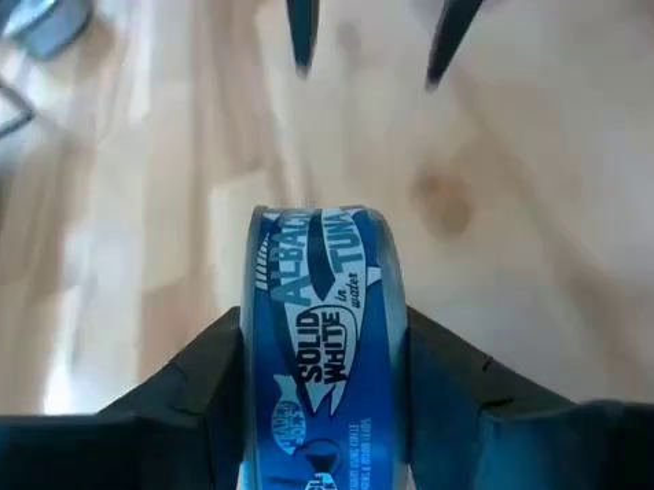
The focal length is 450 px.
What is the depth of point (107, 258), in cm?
25.3
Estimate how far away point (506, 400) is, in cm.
6.2
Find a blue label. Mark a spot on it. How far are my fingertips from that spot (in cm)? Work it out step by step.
Where the fingertips would meet: at (317, 329), depth ≈ 11.0 cm
Blue label: at (326, 439), depth ≈ 8.1 cm
Forward = object depth - fingertip depth = 8.1 - 11.0 = -2.9 cm
Right of the fingertips ≈ -0.1 cm
Down from the fingertips ≈ 1.5 cm
Straight-line distance = √(forward² + right² + down²) = √((-2.9)² + (-0.1)² + 1.5²) = 3.3 cm
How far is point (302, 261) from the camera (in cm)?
9.0
